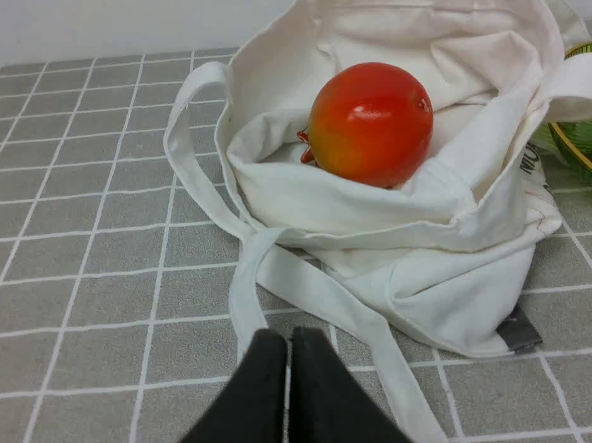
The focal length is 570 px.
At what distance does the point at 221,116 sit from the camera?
13.30 inches

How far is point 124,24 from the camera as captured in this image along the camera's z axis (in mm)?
527

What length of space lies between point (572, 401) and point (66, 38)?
504 mm

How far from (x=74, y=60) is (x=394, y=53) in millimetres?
315

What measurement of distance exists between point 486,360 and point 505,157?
0.317ft

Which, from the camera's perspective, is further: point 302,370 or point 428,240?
point 428,240

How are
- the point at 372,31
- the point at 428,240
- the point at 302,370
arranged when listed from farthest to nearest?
1. the point at 372,31
2. the point at 428,240
3. the point at 302,370

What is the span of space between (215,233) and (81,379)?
115 mm

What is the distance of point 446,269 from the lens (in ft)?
0.879

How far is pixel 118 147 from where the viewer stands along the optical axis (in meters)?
0.423

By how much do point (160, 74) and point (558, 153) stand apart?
1.093ft

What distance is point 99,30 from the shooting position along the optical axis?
0.529 meters

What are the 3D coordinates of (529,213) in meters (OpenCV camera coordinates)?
(0.117, -0.004, 0.292)

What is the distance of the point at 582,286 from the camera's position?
299 millimetres

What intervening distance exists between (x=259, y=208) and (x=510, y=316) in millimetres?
142

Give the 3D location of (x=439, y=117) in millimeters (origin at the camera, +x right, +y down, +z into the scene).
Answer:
(99, -72, 401)

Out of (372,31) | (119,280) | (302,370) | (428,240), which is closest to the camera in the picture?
(302,370)

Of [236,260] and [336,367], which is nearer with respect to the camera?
[336,367]

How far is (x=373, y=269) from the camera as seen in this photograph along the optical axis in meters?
0.280

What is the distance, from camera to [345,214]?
11.15 inches

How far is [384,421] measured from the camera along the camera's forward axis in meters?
0.081

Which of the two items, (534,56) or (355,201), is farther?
(534,56)

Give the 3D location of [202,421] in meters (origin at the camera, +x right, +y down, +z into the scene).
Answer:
(-0.013, 0.029, 0.081)
